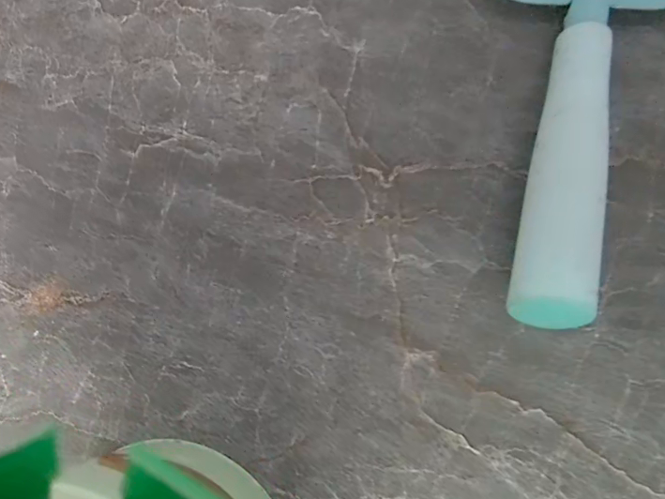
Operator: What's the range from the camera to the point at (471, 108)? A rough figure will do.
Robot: 29 cm
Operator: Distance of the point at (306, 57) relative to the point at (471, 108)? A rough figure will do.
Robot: 7 cm
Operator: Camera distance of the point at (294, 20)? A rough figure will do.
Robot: 29 cm
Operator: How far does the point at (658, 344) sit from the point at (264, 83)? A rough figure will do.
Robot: 17 cm
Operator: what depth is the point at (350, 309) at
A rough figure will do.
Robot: 27 cm
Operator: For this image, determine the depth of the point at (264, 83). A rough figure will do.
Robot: 29 cm
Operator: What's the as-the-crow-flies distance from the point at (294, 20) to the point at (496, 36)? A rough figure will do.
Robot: 8 cm
